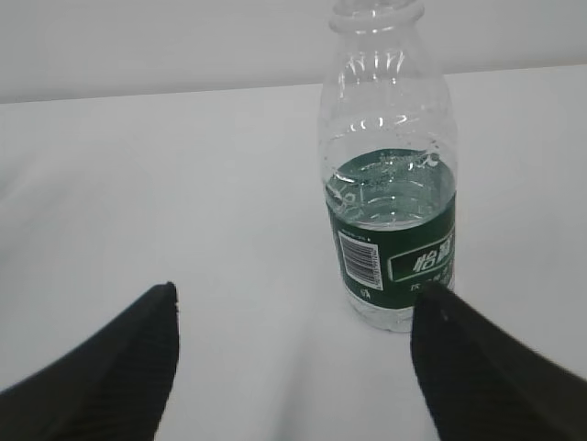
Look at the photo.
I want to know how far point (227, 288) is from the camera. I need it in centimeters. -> 28.9 centimeters
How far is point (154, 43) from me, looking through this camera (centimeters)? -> 51.3 centimeters
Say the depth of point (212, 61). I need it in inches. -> 20.2 inches
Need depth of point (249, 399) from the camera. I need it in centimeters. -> 22.8 centimeters
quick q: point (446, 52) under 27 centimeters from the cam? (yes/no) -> No
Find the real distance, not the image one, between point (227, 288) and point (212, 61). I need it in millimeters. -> 316 millimeters
